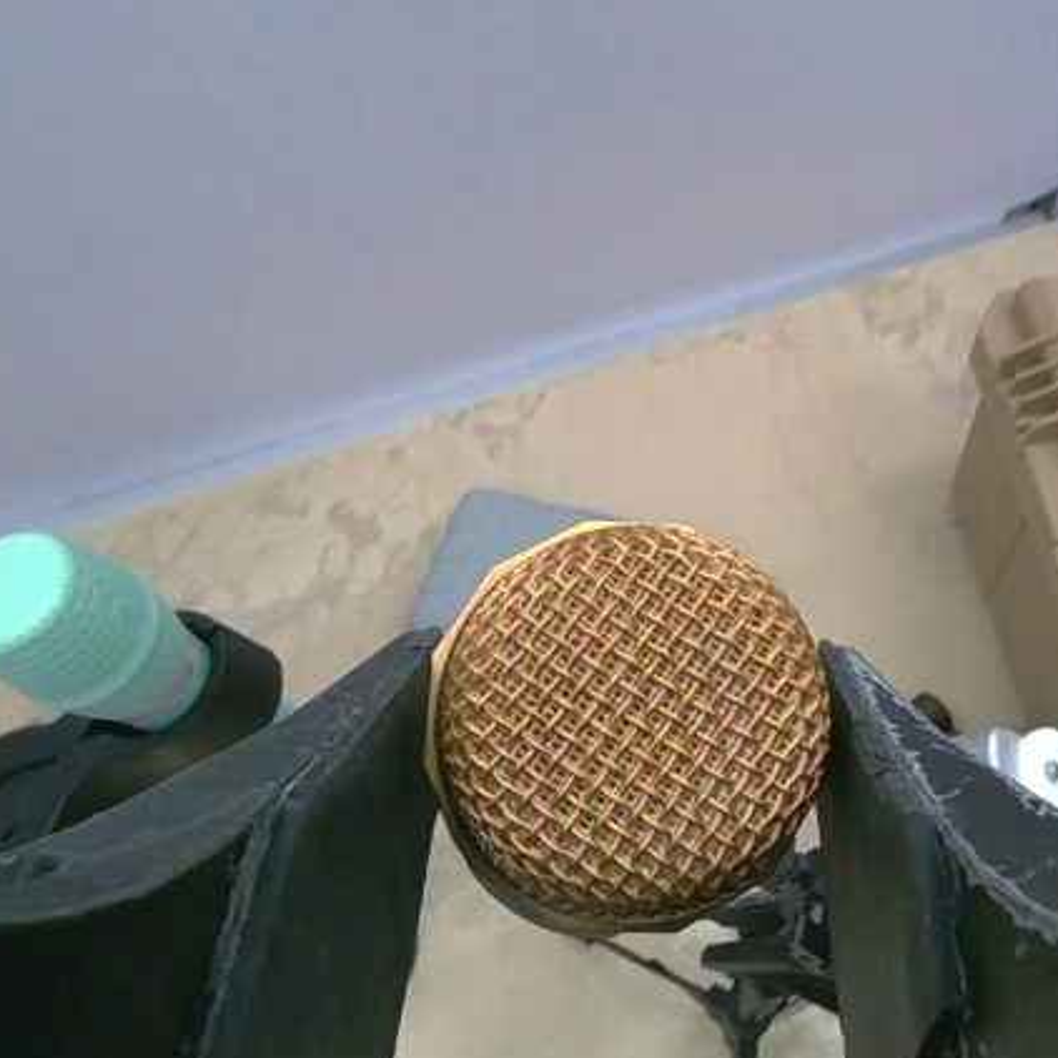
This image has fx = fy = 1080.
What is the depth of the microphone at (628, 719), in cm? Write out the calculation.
Actual span ≈ 4.6 cm
Edge pixels: (628, 522), (628, 931)
Apparent span = 931 − 522 = 409 px
Distance from the camera = focal length × actual span ÷ apparent span = 1080 × 4.6 ÷ 409 = 12.1 cm
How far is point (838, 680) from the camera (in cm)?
12.6
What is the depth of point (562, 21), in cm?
66.9
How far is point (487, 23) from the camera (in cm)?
64.8
